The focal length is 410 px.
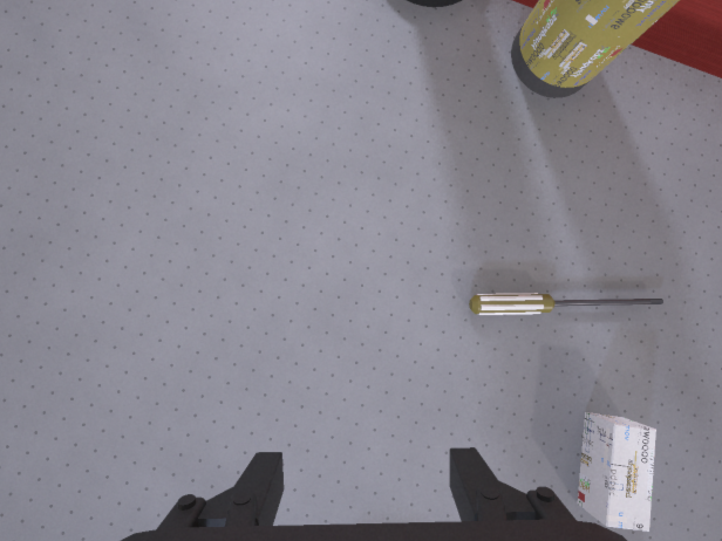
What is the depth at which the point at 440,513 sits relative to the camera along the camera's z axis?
0.903ft

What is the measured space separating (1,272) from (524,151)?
370 millimetres

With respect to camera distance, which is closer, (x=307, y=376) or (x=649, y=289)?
(x=307, y=376)

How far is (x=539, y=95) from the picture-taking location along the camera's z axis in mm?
312

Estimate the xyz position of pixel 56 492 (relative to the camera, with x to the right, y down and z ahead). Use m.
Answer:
(-0.191, 0.139, 0.261)

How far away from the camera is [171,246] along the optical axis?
281mm

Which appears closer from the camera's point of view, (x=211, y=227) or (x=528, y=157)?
(x=211, y=227)

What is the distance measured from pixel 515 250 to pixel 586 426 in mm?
132

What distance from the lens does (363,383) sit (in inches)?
11.05

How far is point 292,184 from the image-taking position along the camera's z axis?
29.1 cm

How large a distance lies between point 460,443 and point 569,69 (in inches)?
10.43

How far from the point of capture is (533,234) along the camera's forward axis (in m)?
0.300

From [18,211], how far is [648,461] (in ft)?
1.441

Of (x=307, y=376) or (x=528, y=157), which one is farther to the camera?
(x=528, y=157)

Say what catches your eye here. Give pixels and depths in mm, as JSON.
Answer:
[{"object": "screwdriver", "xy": [538, 303], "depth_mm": 281}, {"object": "box", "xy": [617, 471], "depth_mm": 255}]

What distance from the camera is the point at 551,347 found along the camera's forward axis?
0.959 feet

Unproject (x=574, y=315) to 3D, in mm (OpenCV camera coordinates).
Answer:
(155, 33, 296)

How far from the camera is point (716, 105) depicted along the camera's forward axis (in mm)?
321
